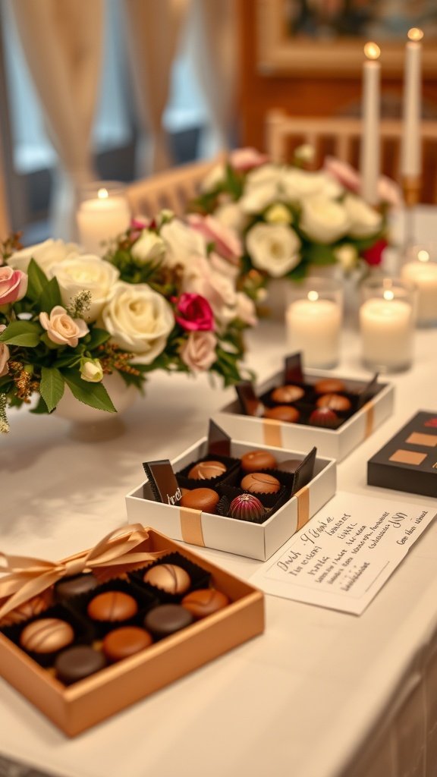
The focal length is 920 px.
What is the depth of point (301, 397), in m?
1.269
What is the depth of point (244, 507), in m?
0.986
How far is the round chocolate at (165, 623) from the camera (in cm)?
81.1
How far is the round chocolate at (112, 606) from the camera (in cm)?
82.9
